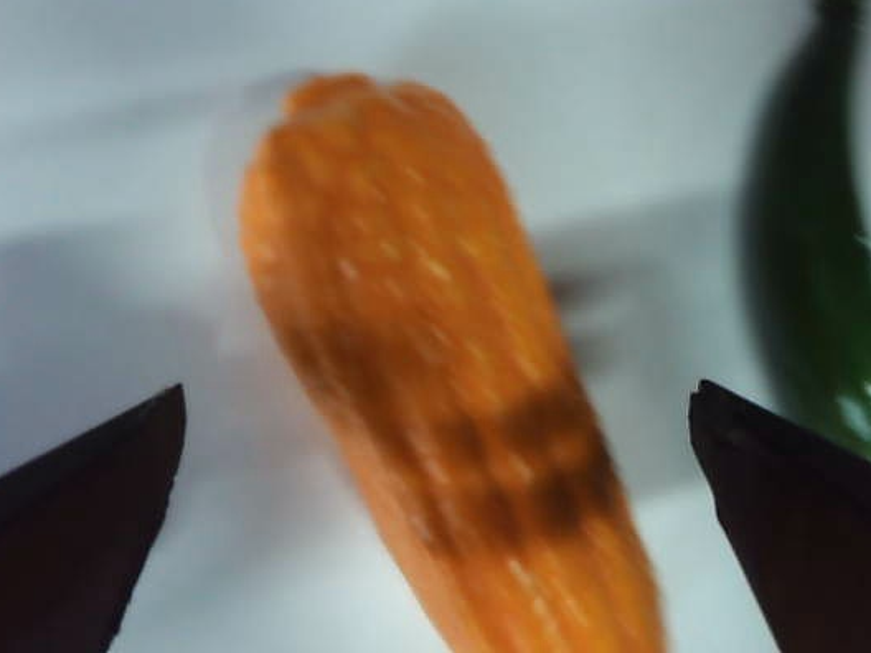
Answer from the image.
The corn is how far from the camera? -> Measured from the camera, the corn is 124mm away.
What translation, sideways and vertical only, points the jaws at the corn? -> To line the gripper up with the corn, it should move 2mm to the left and 5mm up.
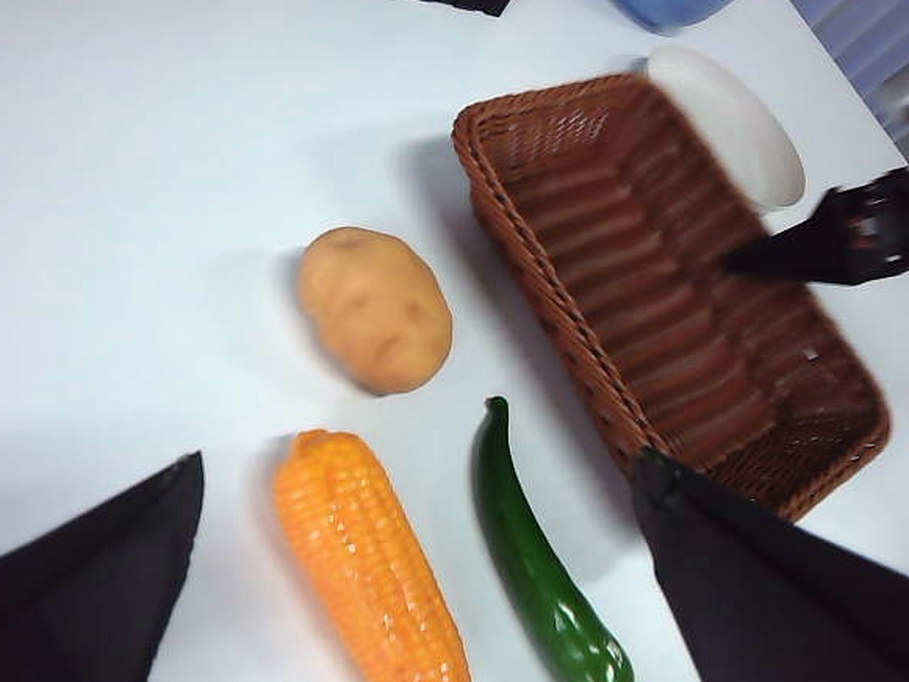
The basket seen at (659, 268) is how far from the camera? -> Measured from the camera, the basket is 509mm away.
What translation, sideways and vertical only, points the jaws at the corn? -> To line the gripper up with the corn, it should move 20mm to the left and 116mm down.
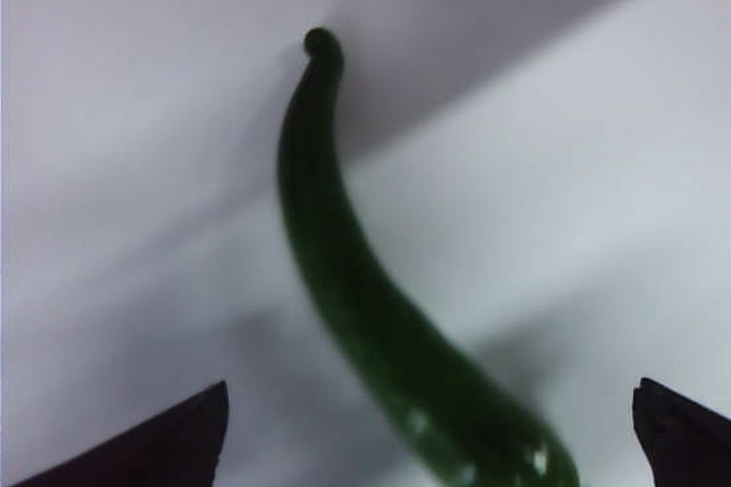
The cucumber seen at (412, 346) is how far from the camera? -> Measured from the camera, the cucumber is 163mm away.
